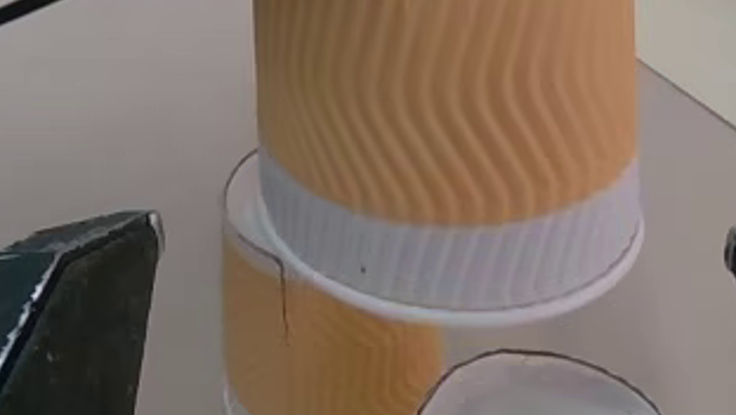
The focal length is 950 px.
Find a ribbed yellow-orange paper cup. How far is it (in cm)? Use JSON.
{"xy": [439, 10], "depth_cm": 13.6}
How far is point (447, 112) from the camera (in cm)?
14.2
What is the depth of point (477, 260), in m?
0.153
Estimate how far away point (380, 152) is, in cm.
14.9
